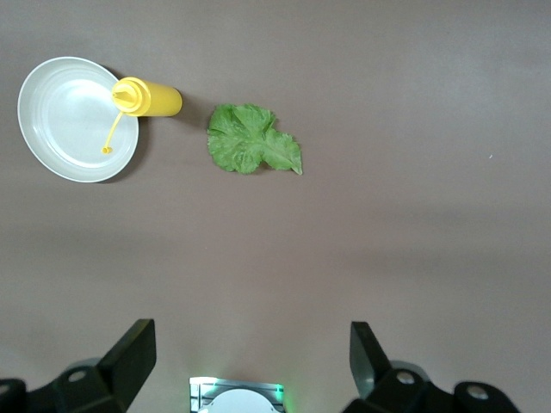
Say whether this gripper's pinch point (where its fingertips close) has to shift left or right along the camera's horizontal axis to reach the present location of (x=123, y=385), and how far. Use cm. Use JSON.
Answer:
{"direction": "left", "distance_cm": 4.5}

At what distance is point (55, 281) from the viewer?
645 mm

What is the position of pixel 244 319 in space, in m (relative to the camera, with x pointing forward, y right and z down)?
(0.648, -0.064, 0.218)

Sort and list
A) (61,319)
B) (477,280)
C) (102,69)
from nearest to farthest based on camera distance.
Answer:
1. (102,69)
2. (477,280)
3. (61,319)

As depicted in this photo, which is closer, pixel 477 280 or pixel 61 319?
pixel 477 280

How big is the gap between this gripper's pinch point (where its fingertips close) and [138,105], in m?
0.345

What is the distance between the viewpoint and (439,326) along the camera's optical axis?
0.631 meters

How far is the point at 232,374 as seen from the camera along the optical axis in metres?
0.683

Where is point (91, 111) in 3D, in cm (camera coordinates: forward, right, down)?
(55.1, -31.0, -16.1)

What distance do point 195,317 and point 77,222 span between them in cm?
28.3

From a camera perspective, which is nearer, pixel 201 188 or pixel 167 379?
pixel 201 188

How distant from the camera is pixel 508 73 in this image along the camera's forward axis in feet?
1.680

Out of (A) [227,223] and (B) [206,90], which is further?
(A) [227,223]

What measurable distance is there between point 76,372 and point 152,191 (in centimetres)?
51.3

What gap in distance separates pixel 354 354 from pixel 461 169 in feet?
1.684

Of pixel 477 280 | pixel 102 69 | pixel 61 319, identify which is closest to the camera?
pixel 102 69

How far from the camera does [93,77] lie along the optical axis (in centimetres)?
52.9

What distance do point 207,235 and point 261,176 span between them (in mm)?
146

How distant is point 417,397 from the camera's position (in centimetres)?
9.5

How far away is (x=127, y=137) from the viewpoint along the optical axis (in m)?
0.553

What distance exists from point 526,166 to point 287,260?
17.04 inches

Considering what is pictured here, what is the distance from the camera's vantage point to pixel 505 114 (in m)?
0.527

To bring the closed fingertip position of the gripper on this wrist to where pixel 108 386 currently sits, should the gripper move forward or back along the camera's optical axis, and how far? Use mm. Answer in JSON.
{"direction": "back", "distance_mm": 53}

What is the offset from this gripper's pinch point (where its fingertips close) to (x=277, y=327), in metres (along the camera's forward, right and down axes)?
(0.485, 0.011, 0.173)

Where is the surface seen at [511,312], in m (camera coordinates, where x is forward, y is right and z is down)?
(0.617, 0.438, 0.196)

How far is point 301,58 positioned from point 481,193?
1.231 ft

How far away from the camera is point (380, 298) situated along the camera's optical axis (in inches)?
24.47
